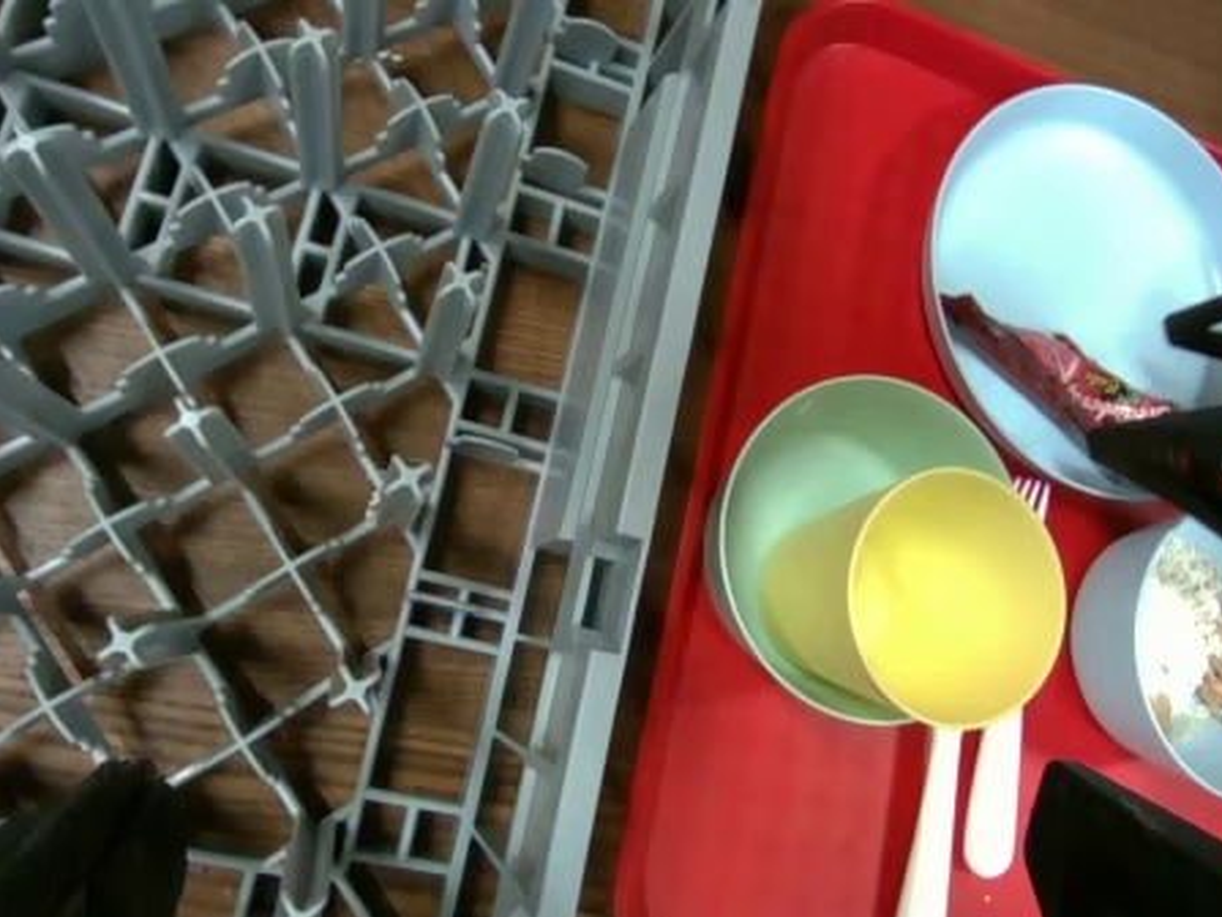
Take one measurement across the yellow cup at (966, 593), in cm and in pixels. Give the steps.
Physical size ≈ 8.4 cm
Endpoints: (804, 660), (1056, 557)
Size in the image = sqrt((1056 - 804)^2 + (660 - 557)^2) = 272 px
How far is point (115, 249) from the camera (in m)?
0.26
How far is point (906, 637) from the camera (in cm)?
31.7
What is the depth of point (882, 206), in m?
0.38
